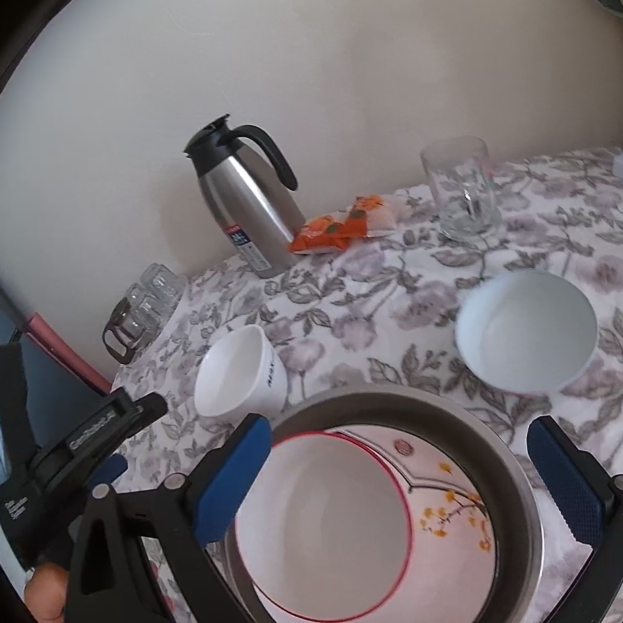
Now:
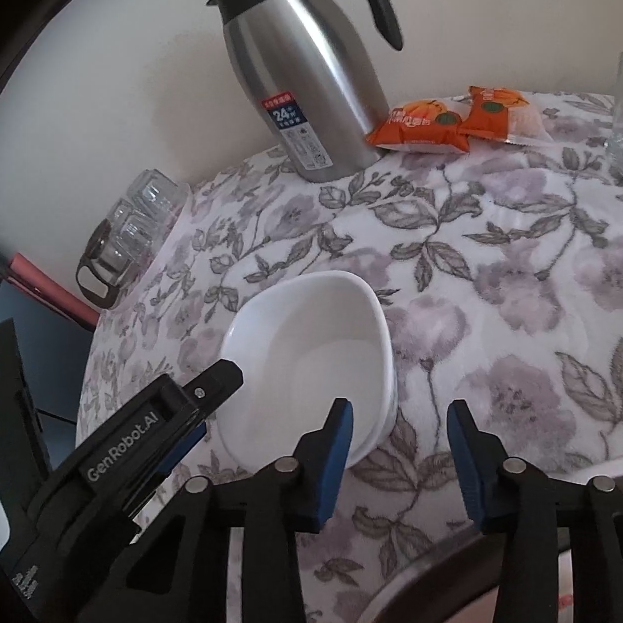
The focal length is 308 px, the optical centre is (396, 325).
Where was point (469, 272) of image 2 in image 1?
[330, 323]
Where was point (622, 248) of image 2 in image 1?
[428, 289]
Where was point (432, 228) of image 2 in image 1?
[317, 301]
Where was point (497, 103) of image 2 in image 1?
[362, 210]
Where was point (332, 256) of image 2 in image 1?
[266, 323]
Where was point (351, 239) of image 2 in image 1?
[276, 313]
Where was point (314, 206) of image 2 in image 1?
[261, 294]
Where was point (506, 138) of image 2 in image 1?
[367, 234]
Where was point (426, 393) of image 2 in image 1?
[300, 388]
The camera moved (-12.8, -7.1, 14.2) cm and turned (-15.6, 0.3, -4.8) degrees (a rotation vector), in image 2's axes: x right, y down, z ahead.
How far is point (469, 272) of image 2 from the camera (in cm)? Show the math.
Match in image 1: (330, 323)
Lens distortion: small
Corrected for the turn = (330, 323) rotated by (15.6, -0.3, 4.8) degrees = (329, 231)
Disparity in x = 329 - 469 = -140 px
Pixels from centre = 329 - 396 = -67 px
Depth = (focal length · move right - pixels from centre · move ahead) / disparity = (308 · (-12.8) - (-67) · 14.2) / (-140) = (-3942.4 - (-951.4)) / (-140) = -2991 / (-140) = 21.4 cm
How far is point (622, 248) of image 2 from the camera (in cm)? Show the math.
Match in image 1: (428, 289)
Lens distortion: too large to triangulate
Depth ≈ 17.8 cm
